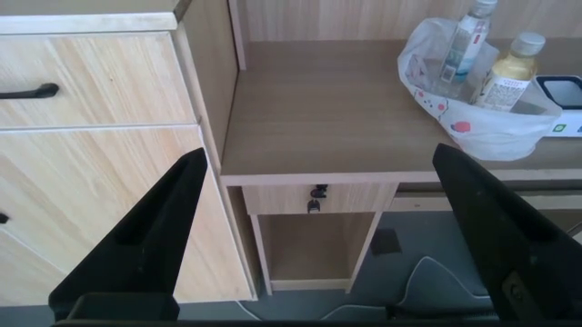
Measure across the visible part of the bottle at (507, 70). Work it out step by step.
Physical span ≈ 6.0 cm
Opposite edges: (496, 62), (527, 83)
Span in pixels = sqrt((527 - 496)^2 + (83 - 62)^2) = 37 px
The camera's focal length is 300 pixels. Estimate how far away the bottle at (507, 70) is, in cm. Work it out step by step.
Distance = focal length * physical span / span in pixels = 300 * 6.0 / 37 = 48.6 cm
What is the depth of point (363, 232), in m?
0.785
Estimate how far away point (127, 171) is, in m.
0.488
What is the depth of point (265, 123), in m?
0.596
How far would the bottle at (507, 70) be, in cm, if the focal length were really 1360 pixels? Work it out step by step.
Distance = focal length * physical span / span in pixels = 1360 * 6.0 / 37 = 220.5 cm
